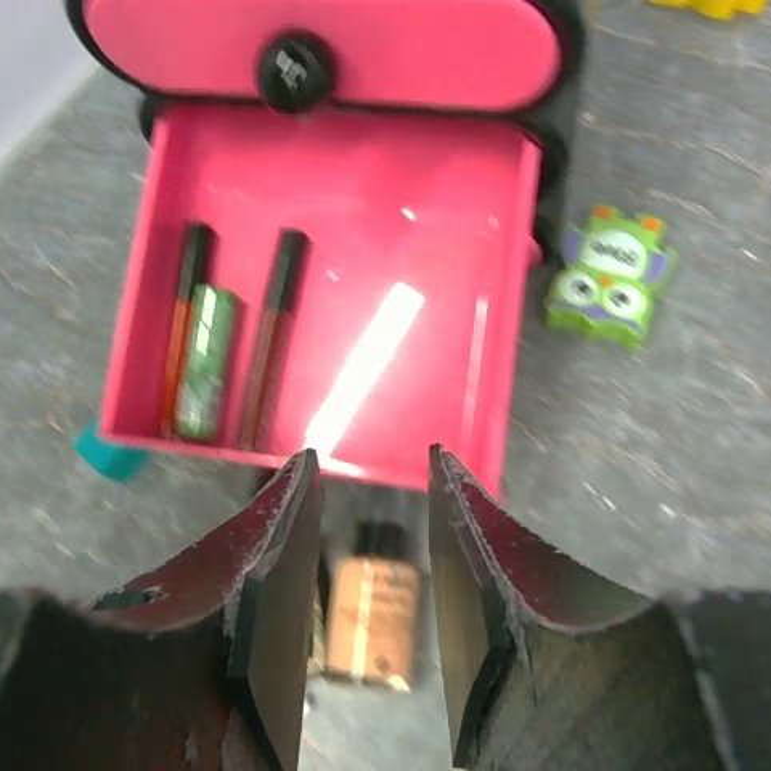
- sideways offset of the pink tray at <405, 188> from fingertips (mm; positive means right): +13
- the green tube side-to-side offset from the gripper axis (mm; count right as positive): -73
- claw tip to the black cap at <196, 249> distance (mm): 211
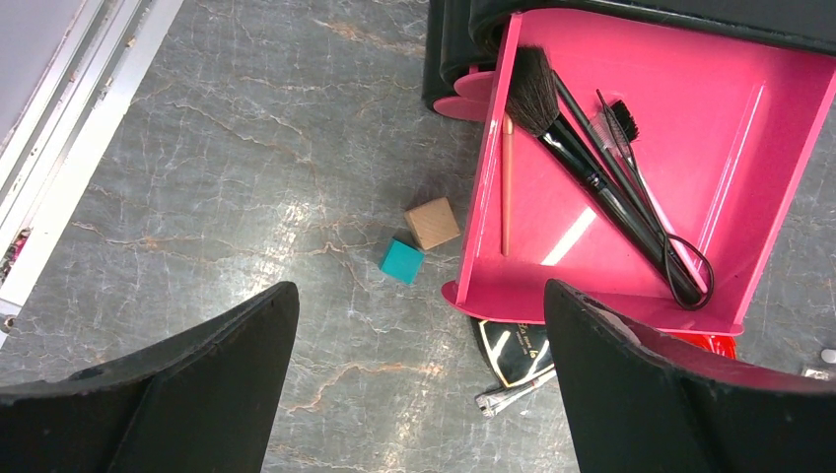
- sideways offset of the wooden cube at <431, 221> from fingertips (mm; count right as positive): +7
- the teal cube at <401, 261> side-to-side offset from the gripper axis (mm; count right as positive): -14
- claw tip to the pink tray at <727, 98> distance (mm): 210
